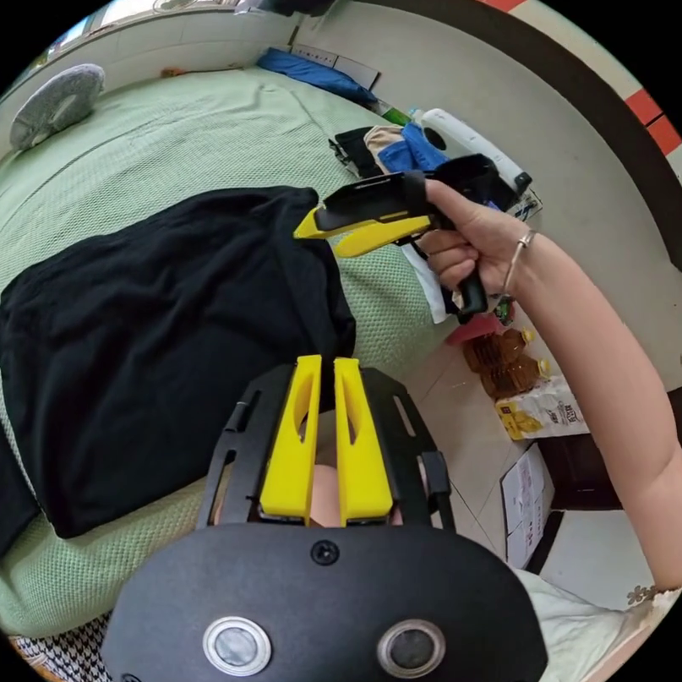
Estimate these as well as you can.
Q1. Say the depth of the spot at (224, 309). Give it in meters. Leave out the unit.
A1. 0.288

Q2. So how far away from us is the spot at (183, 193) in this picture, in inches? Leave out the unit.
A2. 12.6

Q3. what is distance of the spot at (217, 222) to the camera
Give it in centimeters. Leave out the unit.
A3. 32.3

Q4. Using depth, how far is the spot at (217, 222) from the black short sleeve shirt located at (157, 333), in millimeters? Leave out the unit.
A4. 197

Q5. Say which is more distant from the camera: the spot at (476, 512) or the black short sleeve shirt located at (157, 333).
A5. spot at (476, 512)

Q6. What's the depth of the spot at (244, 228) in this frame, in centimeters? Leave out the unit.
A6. 33.5

